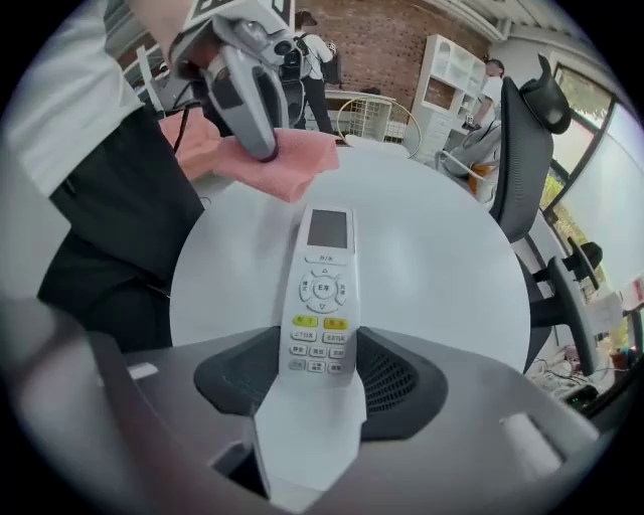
What's the 3D distance the spot at [346, 329] to the remote control near [320, 293]?
Close to 34mm.

what depth is the spot at [375, 143] at
Looks like 873mm.

camera to the remote control near [320, 293] distance pls
Its depth is about 114mm.

Estimate the true distance between the spot at [375, 143] and the spot at [252, 209].
Estimated: 1080mm.

Give me the range from the camera to the spot at [346, 329].
It's about 104mm away.

How far is the spot at [366, 362] from me, looking through this camera?
Maybe 88mm.

Who's closer to the camera, the spot at [276, 193] or the spot at [381, 337]?
The spot at [381, 337] is nearer.

